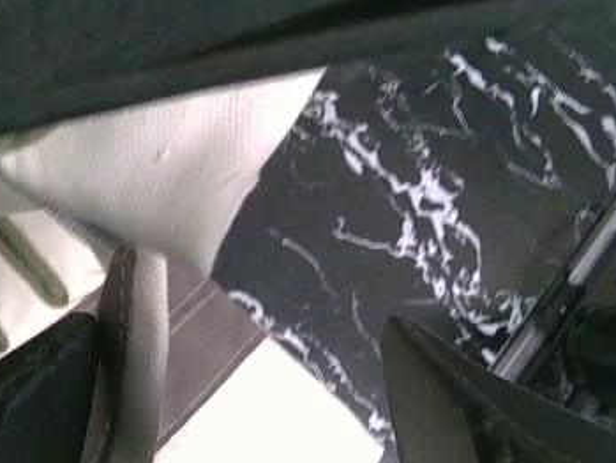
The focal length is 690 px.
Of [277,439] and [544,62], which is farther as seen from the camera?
[544,62]

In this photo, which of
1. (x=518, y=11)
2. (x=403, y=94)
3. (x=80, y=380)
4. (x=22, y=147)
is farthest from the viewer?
(x=403, y=94)

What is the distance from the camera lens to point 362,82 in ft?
1.424

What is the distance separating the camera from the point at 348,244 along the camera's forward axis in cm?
39.9

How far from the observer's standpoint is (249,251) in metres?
0.374

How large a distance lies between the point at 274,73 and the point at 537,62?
461 mm

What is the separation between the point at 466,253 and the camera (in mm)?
428

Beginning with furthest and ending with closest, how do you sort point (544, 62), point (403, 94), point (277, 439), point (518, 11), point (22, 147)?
point (544, 62), point (403, 94), point (277, 439), point (22, 147), point (518, 11)

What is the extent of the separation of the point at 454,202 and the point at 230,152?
0.359 meters

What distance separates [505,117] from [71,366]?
399 mm

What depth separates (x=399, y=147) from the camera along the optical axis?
0.431m

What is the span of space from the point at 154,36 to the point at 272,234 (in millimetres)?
306

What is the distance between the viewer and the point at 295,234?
38.8cm

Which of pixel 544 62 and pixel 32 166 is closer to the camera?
pixel 32 166

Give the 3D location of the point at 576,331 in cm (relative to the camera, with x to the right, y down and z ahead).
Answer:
(16.0, 6.0, 42.9)

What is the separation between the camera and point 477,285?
42.5 centimetres

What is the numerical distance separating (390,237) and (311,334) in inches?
3.08

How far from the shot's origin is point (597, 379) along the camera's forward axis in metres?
0.409

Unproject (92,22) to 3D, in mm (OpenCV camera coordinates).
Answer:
(-25, -24, 77)

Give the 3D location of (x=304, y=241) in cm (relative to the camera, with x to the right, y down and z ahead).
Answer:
(-0.3, 0.6, 38.9)

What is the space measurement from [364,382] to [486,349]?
0.272 ft

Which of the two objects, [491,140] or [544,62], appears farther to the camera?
[544,62]

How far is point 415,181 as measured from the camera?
429 millimetres
